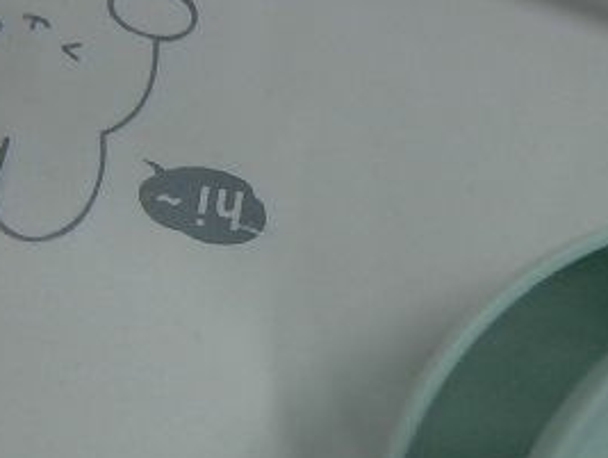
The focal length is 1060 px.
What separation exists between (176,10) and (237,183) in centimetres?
4.1

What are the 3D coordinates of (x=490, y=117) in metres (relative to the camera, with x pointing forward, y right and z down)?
(0.243, 0.044, -0.026)

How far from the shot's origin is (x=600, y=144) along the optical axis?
24.5 cm

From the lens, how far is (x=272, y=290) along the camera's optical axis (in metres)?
0.24

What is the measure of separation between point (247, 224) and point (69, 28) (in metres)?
0.06

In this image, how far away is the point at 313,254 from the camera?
0.797ft

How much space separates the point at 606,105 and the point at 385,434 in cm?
9.2

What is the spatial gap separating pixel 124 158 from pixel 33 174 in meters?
0.02

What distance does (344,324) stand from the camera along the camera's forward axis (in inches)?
9.64

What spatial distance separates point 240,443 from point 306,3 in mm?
100

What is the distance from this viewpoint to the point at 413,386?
0.810 feet

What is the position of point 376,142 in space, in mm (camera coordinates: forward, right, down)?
(242, 17, -20)

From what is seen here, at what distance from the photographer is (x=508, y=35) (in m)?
0.24

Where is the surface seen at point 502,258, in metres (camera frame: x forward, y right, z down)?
(0.246, 0.046, 0.007)

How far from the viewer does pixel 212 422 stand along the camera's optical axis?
0.802 feet

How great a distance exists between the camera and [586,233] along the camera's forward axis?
247mm

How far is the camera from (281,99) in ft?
0.79
